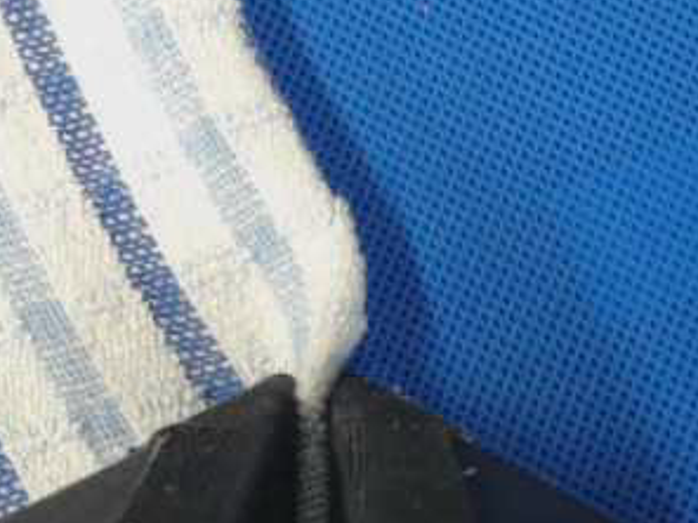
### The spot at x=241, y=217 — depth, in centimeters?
Depth: 18.0 centimeters.

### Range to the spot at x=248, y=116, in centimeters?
Its depth is about 18.3 centimeters.

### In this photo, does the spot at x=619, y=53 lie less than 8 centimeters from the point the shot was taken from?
nope

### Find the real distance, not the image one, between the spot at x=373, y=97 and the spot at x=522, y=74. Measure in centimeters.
Estimated: 1.8 centimeters.

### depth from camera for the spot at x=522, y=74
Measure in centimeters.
About 18.3 centimeters from the camera.

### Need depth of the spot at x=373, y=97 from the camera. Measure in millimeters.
It's about 182 millimeters away.

